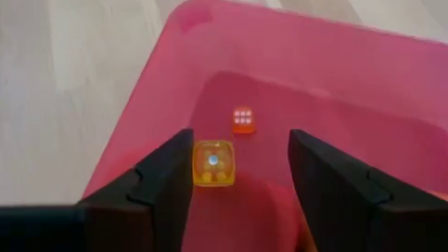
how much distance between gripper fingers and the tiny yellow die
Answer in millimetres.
18 millimeters

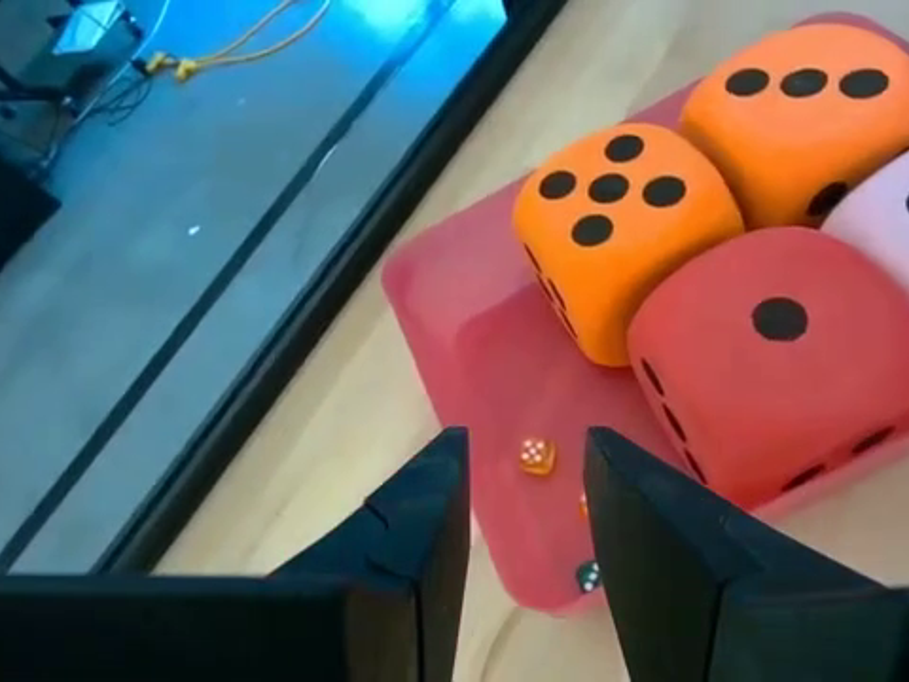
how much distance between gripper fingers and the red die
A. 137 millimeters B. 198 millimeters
A. 137 millimeters

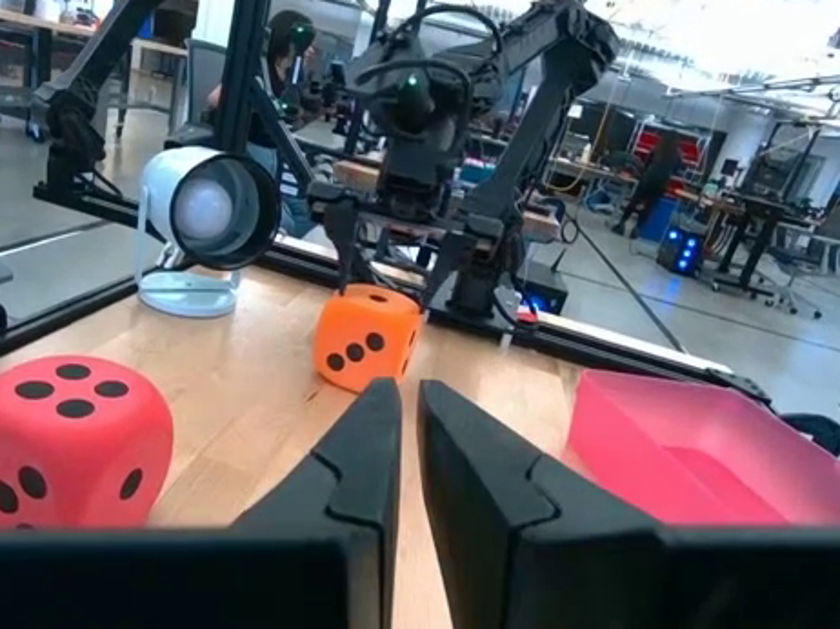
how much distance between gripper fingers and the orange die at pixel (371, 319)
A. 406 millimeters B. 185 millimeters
A. 406 millimeters

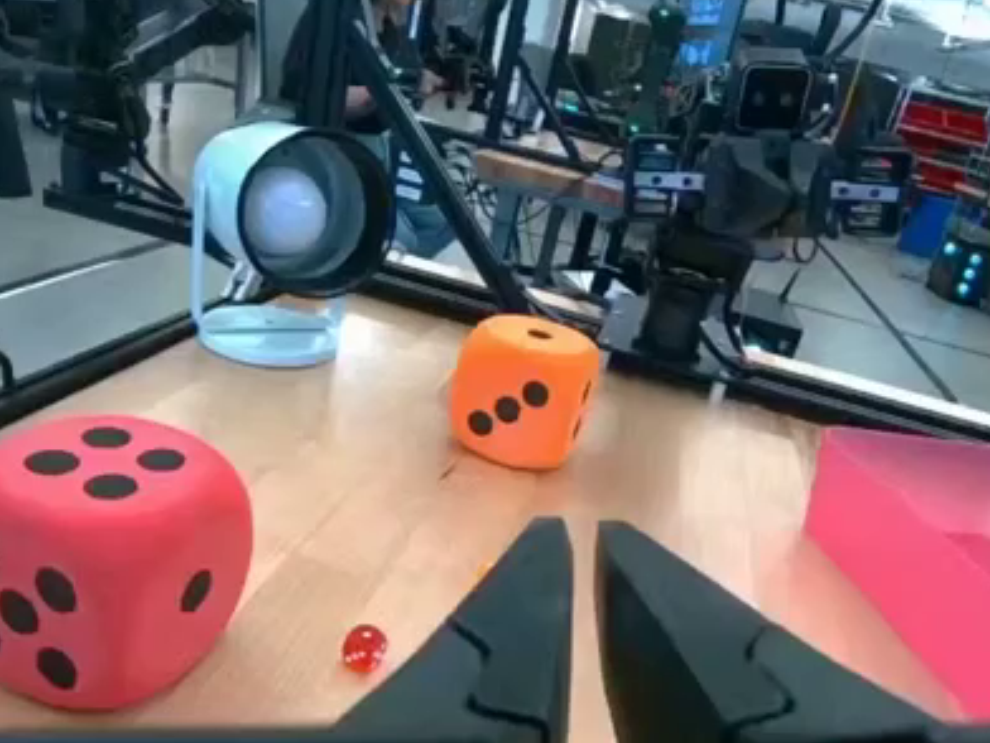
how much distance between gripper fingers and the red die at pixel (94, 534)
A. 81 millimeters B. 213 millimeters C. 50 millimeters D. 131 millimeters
B. 213 millimeters

